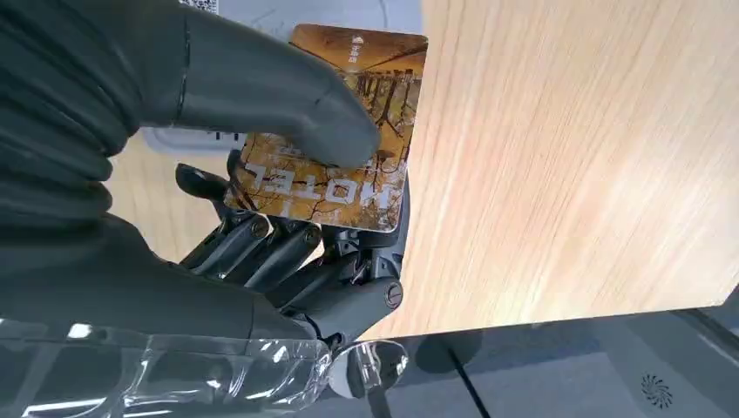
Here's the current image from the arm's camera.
Prompt: Okay, point <473, 76> versus point <715, 150>: which one's closer to the camera?
Response: point <473, 76>

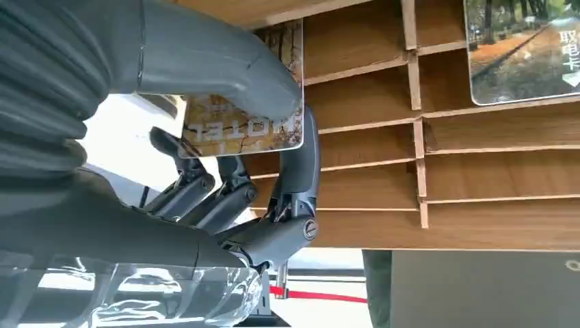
Prompt: Okay, point <328, 244> versus point <387, 141>: which one's closer to the camera?
Response: point <387, 141>

